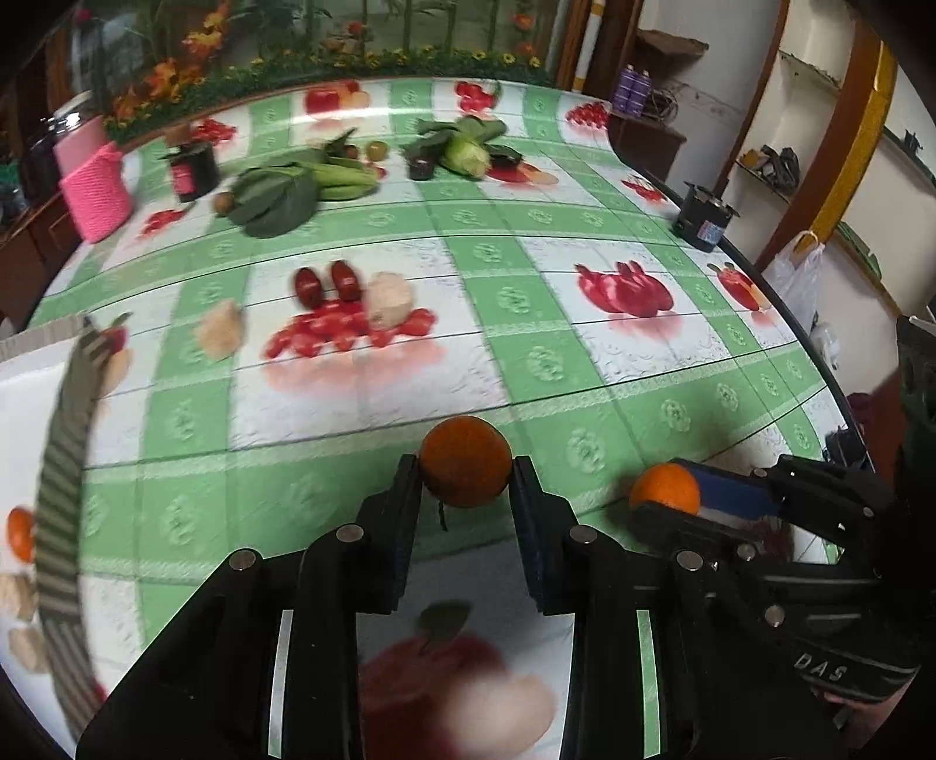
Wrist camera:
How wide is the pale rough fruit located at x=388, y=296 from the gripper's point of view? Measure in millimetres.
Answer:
Just about 26 millimetres.
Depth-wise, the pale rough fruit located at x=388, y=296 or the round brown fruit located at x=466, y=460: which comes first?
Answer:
Looks like the round brown fruit.
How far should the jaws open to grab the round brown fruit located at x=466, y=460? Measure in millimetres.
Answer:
30 millimetres or so.
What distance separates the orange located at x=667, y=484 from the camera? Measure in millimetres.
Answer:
Somewhere near 118 millimetres.
